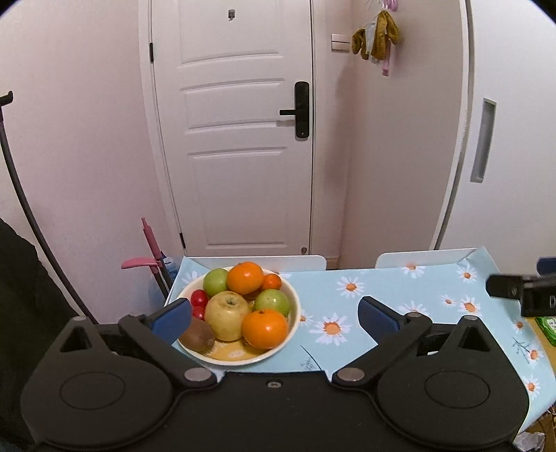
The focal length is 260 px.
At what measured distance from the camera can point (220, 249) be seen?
1559 millimetres

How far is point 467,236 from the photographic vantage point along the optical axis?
54.7 cm

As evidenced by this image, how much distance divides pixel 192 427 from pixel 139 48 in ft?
4.72

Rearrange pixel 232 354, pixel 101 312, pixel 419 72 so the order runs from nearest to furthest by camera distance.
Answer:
pixel 232 354 → pixel 419 72 → pixel 101 312

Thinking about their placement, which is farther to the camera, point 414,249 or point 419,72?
point 414,249

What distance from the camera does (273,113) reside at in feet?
3.69

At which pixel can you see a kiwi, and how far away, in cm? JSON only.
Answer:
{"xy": [197, 335], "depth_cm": 31.5}

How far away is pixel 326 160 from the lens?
1251mm

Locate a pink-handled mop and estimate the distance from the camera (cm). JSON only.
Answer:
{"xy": [152, 239], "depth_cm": 57.2}

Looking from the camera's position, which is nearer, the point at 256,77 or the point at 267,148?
the point at 256,77

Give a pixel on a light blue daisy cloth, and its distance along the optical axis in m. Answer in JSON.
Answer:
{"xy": [382, 289], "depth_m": 0.452}

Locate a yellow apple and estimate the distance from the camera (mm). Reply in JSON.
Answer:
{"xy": [227, 315], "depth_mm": 340}

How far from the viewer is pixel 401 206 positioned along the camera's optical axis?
2.353ft

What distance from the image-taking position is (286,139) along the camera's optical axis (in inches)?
47.10

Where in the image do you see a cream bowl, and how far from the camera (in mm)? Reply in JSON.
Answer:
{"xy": [295, 306], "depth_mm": 387}

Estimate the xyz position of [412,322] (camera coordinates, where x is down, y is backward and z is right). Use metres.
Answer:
(0.032, -0.087, 0.053)

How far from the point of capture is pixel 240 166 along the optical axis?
1272mm

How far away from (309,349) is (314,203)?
1101mm

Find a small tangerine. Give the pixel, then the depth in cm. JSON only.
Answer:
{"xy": [272, 281], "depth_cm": 41.4}

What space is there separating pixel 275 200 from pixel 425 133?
928 mm

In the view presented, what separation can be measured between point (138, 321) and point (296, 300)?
0.33 metres

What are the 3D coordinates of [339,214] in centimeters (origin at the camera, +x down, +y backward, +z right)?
(-14.8, -142.6, 36.2)

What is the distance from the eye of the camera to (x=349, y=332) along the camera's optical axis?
0.38 metres
